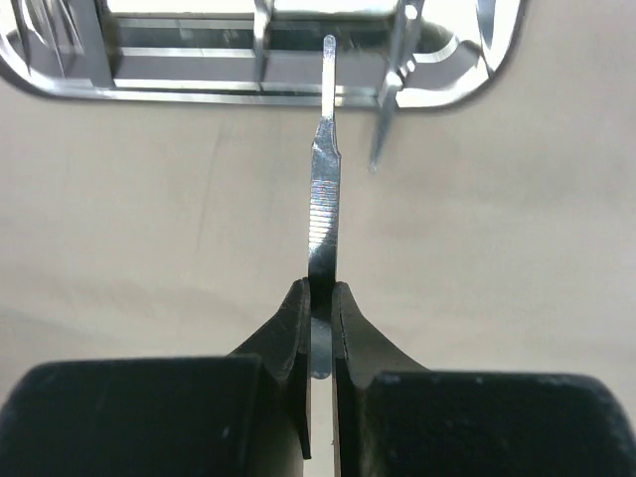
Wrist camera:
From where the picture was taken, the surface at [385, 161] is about 20 centimetres away.
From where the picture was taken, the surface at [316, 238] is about 13 centimetres away.
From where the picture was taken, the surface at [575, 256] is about 21 centimetres away.
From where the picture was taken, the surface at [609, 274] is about 21 centimetres away.
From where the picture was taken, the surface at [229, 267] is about 23 centimetres away.
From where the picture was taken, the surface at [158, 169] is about 21 centimetres away.
